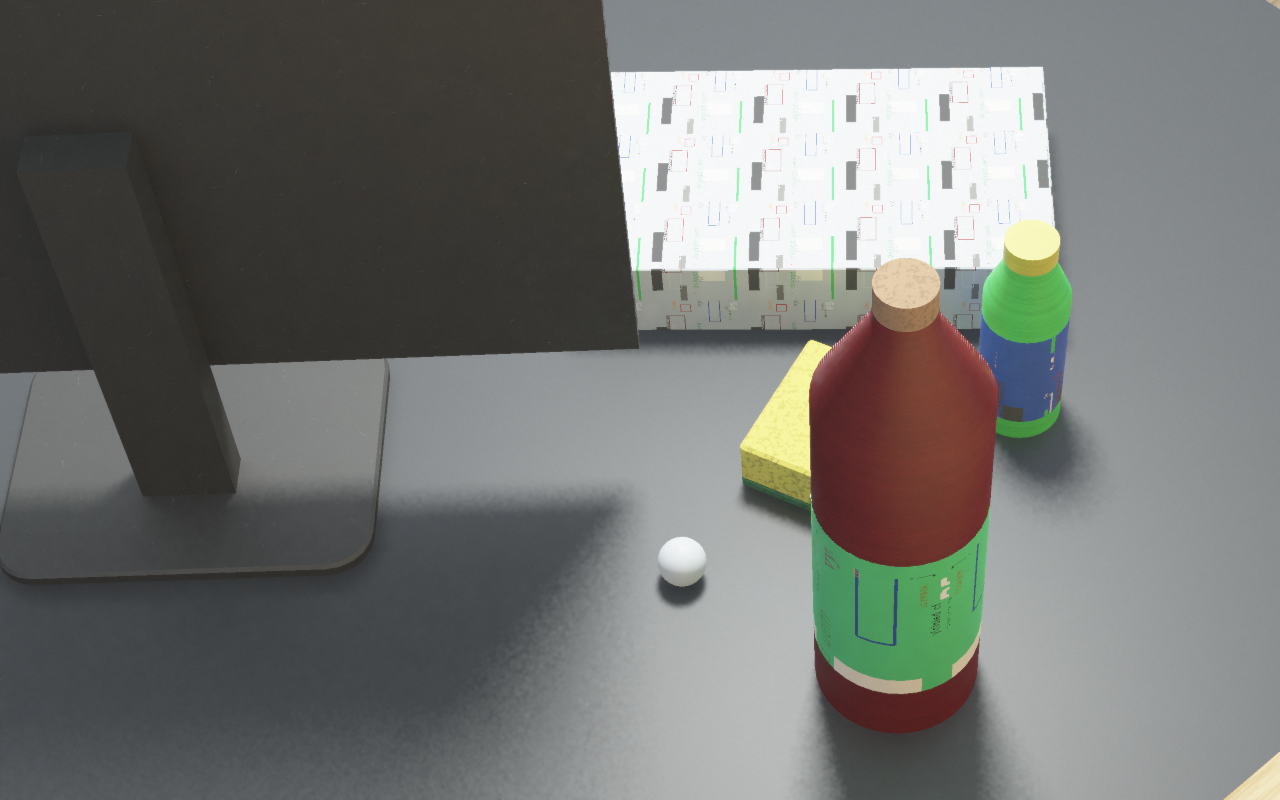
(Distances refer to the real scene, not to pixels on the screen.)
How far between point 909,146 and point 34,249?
1.738 ft

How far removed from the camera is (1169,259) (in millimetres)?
1458

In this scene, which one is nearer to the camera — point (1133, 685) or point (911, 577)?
point (911, 577)

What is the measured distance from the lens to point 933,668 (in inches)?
47.94

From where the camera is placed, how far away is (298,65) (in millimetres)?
1154

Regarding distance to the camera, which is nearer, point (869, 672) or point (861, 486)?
point (861, 486)

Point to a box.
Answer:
[822, 188]

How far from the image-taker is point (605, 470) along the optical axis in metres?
1.386

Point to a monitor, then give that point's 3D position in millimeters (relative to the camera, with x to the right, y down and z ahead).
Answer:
(278,249), at (-191, -80, 1257)

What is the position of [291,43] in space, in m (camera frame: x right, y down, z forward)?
(-0.167, -0.171, 1.142)

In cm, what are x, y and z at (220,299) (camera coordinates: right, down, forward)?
(-22.7, -5.4, 128.9)

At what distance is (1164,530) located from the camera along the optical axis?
1.332 metres

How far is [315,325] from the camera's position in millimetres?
1305

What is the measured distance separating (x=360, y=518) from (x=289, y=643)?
0.085 meters

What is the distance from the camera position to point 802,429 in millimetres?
1349

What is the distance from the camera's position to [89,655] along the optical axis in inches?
52.35

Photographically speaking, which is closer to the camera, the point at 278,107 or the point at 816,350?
the point at 278,107

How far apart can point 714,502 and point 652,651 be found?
10.6cm

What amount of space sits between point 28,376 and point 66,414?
5.2cm
